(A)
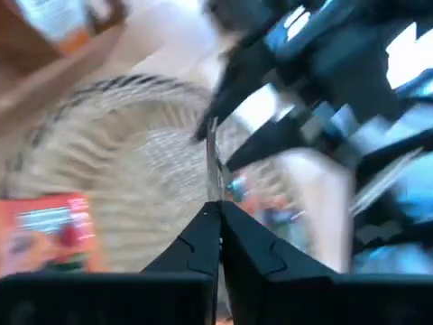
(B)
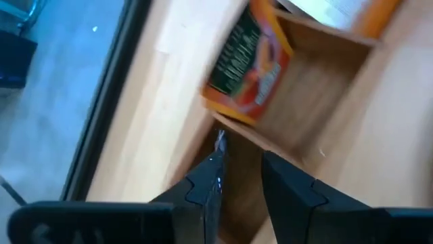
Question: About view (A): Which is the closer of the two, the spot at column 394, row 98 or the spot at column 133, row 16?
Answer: spot at column 394, row 98

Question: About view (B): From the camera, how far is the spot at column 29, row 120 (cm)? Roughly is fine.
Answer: 161

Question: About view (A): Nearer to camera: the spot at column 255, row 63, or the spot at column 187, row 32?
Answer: spot at column 255, row 63

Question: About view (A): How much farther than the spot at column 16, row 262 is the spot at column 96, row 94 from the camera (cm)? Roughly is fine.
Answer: 10

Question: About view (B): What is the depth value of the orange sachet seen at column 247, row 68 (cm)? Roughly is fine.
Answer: 15

